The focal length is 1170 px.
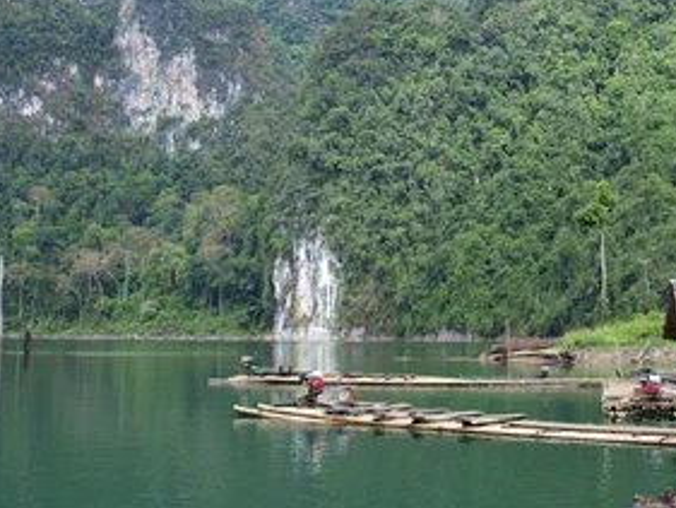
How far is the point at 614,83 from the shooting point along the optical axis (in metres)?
73.3

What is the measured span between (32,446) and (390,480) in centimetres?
790

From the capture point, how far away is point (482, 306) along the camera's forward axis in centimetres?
6988

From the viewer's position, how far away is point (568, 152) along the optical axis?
69740 mm

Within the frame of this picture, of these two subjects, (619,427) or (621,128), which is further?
(621,128)

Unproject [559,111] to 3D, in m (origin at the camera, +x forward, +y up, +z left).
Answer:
(75.14, 9.24, -14.45)

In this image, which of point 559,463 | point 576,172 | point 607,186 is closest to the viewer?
point 559,463

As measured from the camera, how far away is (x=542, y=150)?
239 ft

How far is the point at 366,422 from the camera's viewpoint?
23967 mm

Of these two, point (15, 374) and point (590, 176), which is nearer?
point (15, 374)

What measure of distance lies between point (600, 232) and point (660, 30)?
2416 cm

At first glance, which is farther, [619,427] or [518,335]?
[518,335]

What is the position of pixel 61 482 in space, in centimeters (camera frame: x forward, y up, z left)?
(1805, -330, 399)

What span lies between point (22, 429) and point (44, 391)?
9.90m

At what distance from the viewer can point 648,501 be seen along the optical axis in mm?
12844

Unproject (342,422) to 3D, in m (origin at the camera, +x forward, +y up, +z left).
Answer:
(24.45, -3.41, -0.14)

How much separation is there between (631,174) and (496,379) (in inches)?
1177

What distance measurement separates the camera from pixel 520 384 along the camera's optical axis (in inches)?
1286

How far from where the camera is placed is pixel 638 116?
67.4m

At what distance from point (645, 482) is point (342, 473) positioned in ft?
15.6

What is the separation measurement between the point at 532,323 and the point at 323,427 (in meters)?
41.3

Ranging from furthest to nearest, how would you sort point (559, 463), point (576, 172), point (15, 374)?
point (576, 172)
point (15, 374)
point (559, 463)

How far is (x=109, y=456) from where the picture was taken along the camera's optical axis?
2079cm
